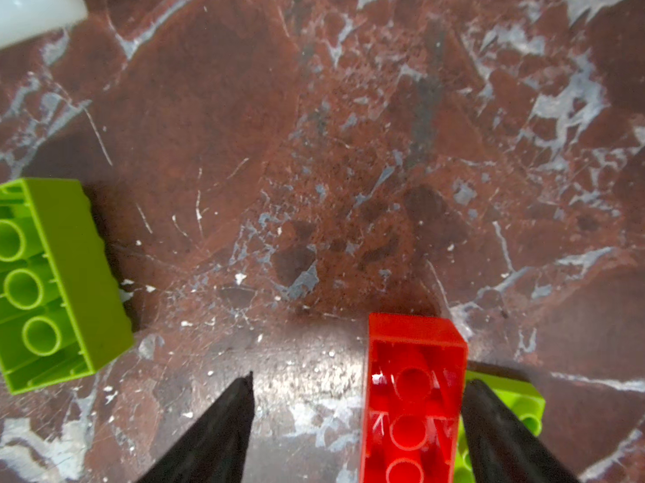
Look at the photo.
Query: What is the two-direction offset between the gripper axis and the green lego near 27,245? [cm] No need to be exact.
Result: left: 11, up: 4
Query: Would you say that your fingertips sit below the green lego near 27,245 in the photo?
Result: yes
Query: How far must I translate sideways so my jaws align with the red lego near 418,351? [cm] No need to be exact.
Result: right: 2
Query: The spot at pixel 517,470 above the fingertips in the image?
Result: no
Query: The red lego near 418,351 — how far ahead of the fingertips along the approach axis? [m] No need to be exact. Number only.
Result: 0.01
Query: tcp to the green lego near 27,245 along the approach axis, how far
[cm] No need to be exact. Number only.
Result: 2
